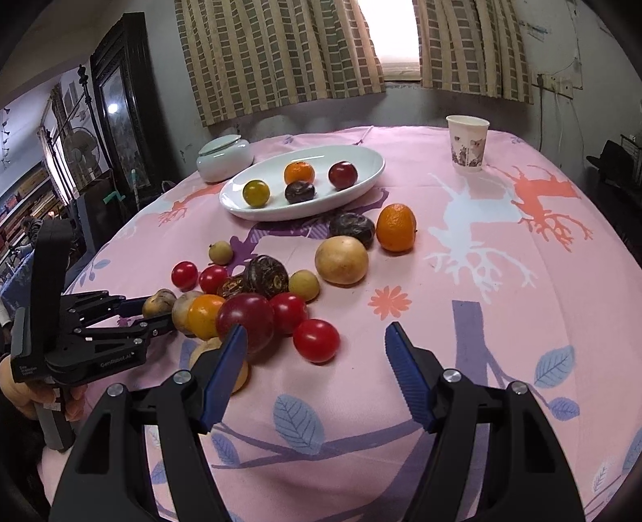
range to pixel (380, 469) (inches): 3.8
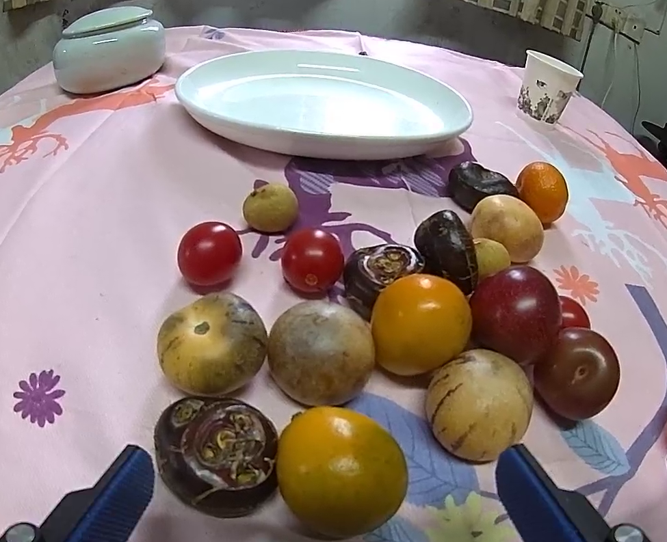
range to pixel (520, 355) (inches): 5.8
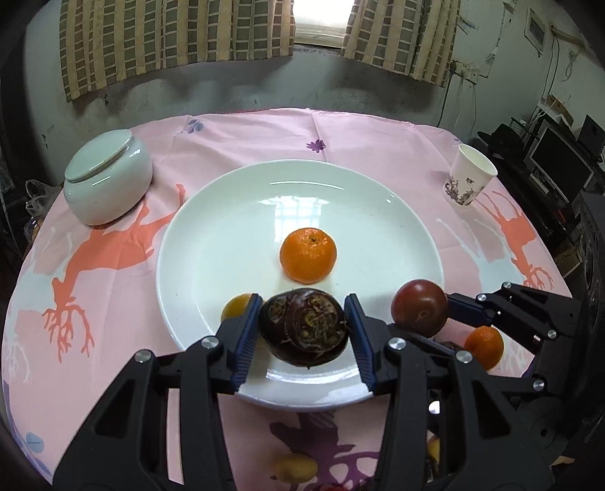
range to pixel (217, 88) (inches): 27.1
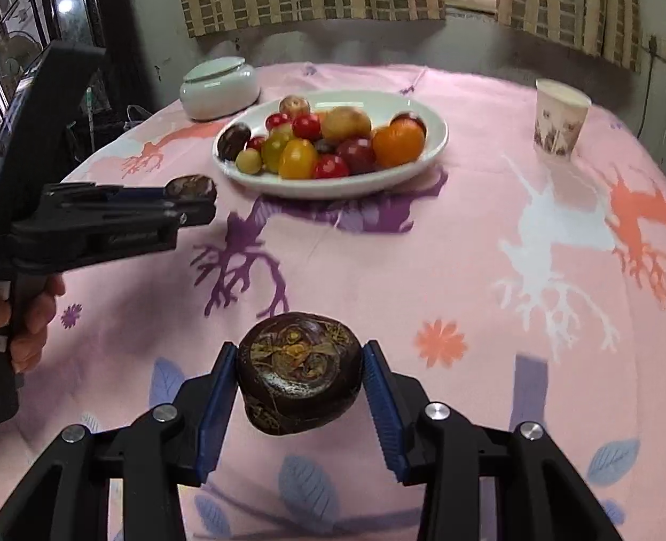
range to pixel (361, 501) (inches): 5.1
